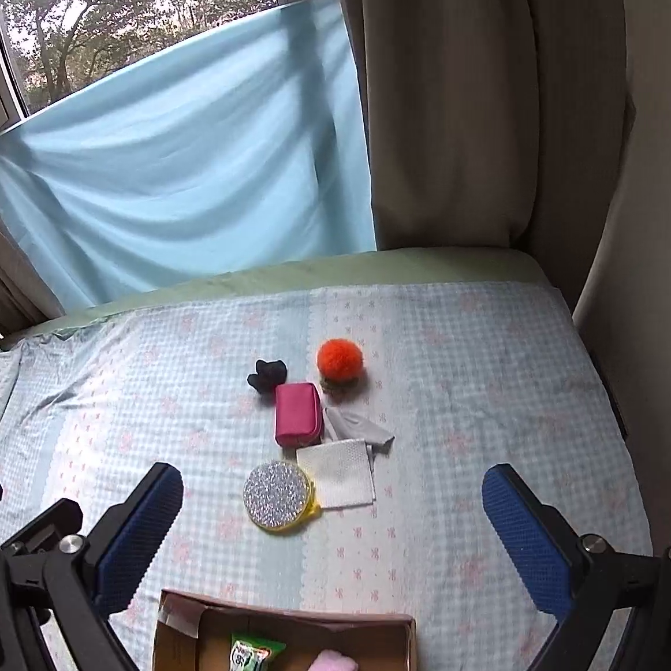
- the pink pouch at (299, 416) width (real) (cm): 7
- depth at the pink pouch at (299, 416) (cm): 51
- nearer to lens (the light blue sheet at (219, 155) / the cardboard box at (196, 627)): cardboard box
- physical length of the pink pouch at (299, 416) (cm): 10
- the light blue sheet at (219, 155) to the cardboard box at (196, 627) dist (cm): 97
